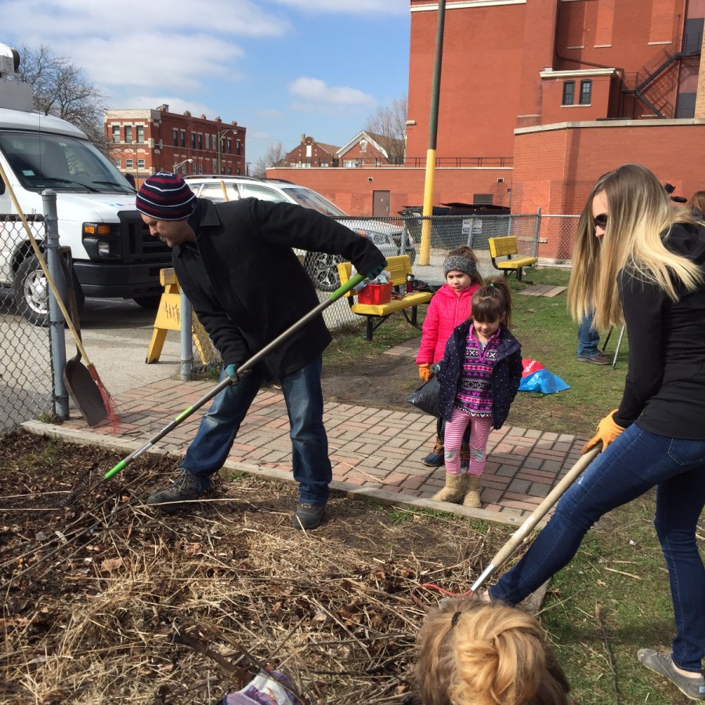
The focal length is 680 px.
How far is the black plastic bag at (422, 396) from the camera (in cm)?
457.8
